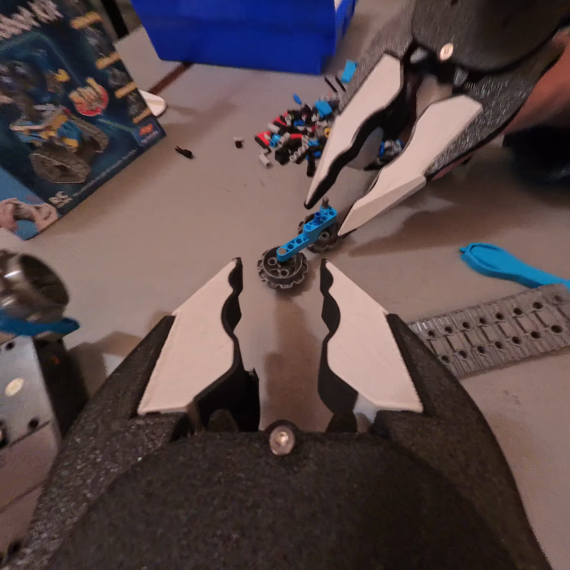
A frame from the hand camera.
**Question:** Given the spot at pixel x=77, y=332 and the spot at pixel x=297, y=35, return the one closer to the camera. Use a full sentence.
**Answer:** Of the spot at pixel x=77, y=332 and the spot at pixel x=297, y=35, the one in front from the camera's view is the spot at pixel x=77, y=332.

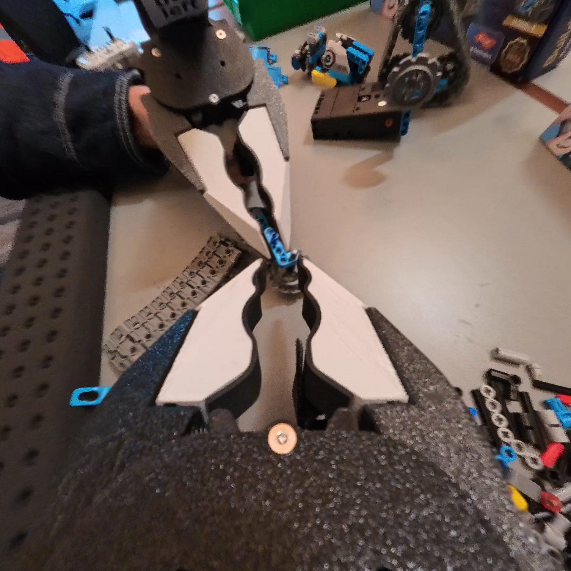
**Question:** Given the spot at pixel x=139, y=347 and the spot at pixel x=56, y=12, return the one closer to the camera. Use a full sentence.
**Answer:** Of the spot at pixel x=139, y=347 and the spot at pixel x=56, y=12, the one in front from the camera's view is the spot at pixel x=139, y=347.

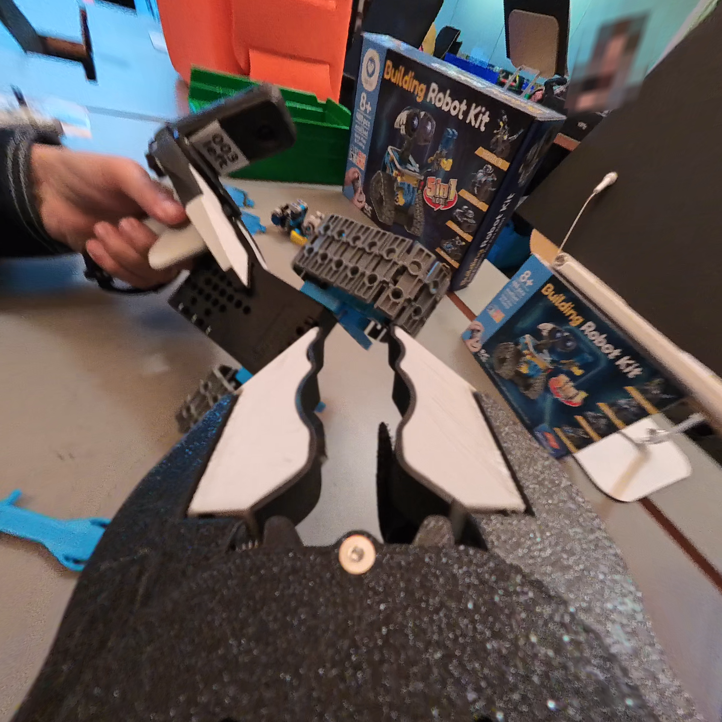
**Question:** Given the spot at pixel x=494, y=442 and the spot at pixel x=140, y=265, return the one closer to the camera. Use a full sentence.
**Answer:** Of the spot at pixel x=494, y=442 and the spot at pixel x=140, y=265, the one in front from the camera's view is the spot at pixel x=494, y=442.

